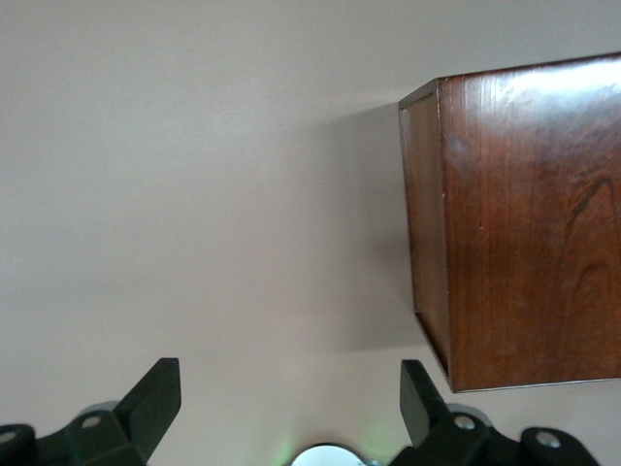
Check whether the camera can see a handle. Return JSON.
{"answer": false}

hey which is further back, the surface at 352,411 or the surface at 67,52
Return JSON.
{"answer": "surface at 352,411"}

